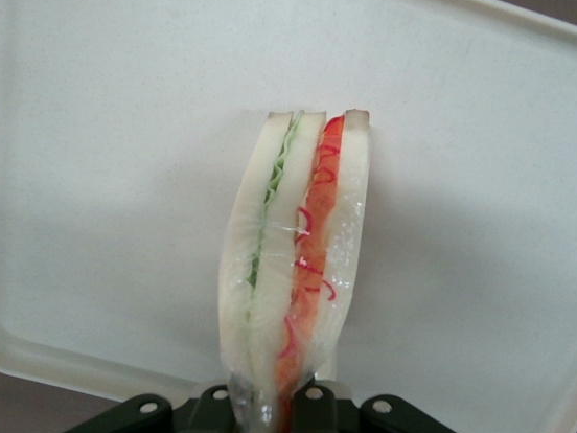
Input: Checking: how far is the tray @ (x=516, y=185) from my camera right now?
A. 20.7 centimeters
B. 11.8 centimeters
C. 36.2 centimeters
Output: A. 20.7 centimeters
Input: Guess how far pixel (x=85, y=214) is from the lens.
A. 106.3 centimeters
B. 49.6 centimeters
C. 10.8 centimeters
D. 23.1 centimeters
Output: D. 23.1 centimeters
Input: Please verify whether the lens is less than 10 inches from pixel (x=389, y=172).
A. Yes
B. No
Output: A. Yes
